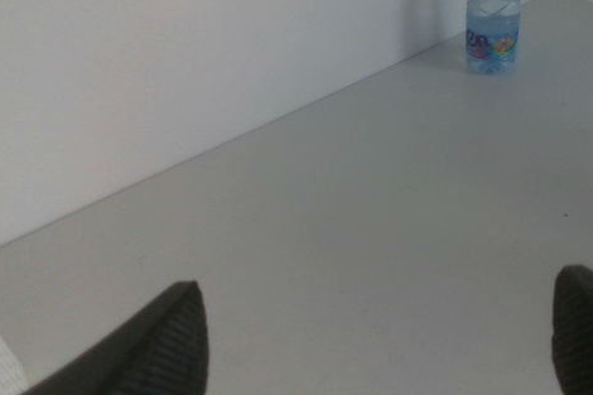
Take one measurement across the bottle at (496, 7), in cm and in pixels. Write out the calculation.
True span ≈ 6.3 cm
Opposite edges: (467, 6), (519, 8)
Span in pixels = √((519 - 467)² + (8 - 6)²) = 52 px
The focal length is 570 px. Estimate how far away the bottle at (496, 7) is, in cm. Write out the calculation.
Depth = focal length · true span / span in pixels = 570 · 6.3 / 52 = 69.1 cm
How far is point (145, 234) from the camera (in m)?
0.602
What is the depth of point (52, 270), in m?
0.577
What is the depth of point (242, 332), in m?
0.491
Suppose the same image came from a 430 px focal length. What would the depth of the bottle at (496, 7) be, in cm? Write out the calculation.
Depth = focal length · true span / span in pixels = 430 · 6.3 / 52 = 52.1 cm
